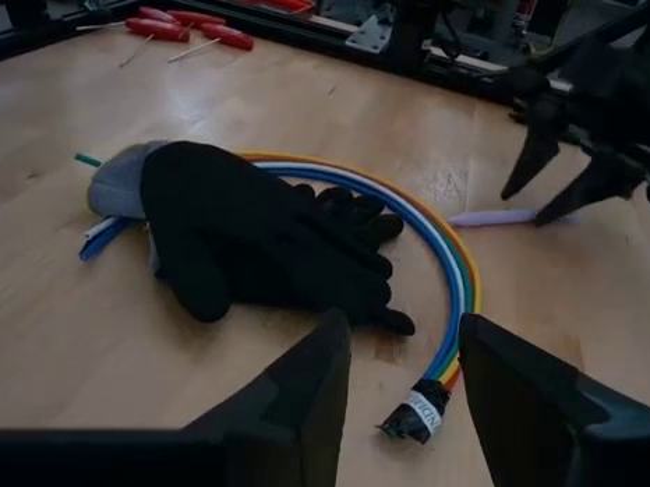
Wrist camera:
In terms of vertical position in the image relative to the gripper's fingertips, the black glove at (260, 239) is further up.
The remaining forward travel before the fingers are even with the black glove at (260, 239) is 0.14 metres.
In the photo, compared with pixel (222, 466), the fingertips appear higher.
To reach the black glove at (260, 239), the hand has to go left.
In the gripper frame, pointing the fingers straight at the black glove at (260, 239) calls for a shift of 0.07 metres left and 0.02 metres down.
